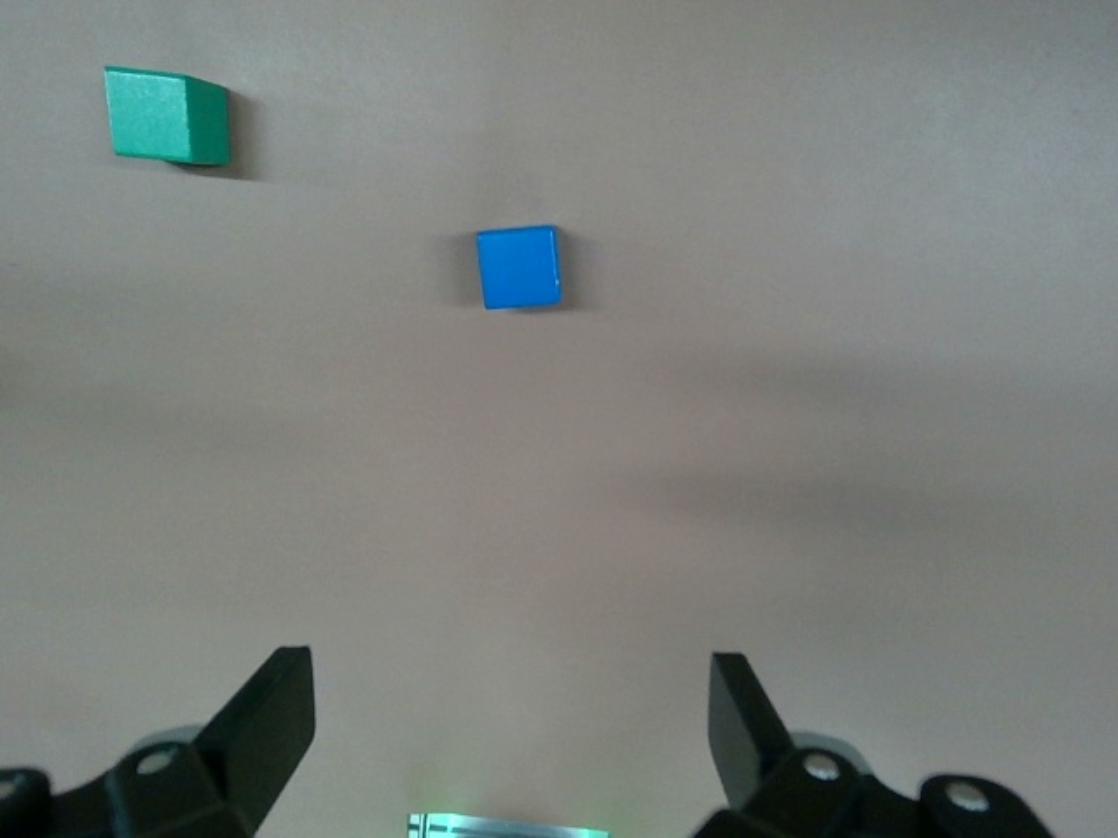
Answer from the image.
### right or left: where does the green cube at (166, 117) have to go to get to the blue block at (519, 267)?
right

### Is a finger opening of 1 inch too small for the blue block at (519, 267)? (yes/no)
yes

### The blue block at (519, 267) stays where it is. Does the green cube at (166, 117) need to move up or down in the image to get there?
down

